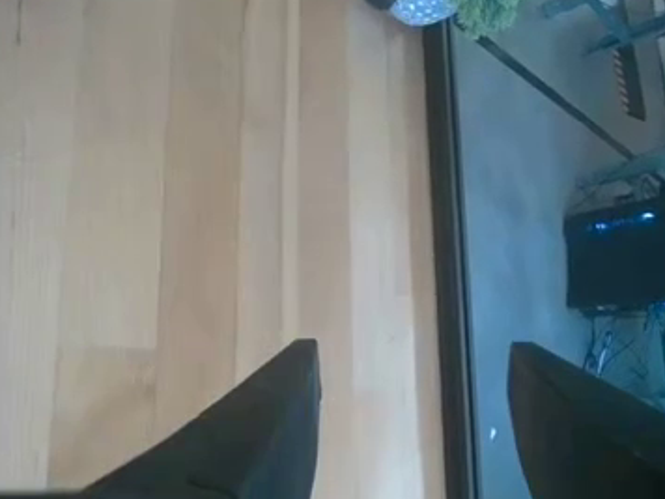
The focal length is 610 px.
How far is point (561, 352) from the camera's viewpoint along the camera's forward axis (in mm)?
2704

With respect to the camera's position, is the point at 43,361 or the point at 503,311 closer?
the point at 43,361

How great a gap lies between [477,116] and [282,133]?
220.9 centimetres

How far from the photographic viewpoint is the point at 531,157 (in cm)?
278.7

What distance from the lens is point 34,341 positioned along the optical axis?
0.849 ft

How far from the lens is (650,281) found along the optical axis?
2.68 meters

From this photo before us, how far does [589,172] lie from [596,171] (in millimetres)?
40

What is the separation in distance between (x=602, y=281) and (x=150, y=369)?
2.88m

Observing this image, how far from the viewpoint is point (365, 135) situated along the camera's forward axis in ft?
1.47

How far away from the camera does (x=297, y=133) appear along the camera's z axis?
39.8 centimetres

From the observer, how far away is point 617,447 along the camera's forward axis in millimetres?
69

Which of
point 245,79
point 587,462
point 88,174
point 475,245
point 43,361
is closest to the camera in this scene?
point 587,462

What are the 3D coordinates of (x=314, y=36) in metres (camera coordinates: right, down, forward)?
(-0.012, -0.147, 0.427)

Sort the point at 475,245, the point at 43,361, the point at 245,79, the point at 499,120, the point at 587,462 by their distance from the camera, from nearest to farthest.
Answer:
the point at 587,462
the point at 43,361
the point at 245,79
the point at 475,245
the point at 499,120

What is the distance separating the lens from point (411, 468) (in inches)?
16.45

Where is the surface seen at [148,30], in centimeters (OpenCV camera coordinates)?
(-9.6, -11.5, 33.0)

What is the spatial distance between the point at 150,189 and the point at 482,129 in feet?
7.58

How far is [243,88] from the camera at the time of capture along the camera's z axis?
0.37 metres

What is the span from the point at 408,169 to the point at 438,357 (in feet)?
0.49

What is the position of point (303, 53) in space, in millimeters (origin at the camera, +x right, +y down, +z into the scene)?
(-19, -131, 416)

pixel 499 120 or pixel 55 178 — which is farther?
pixel 499 120

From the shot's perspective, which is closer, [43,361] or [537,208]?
[43,361]

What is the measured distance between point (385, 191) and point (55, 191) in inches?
9.46
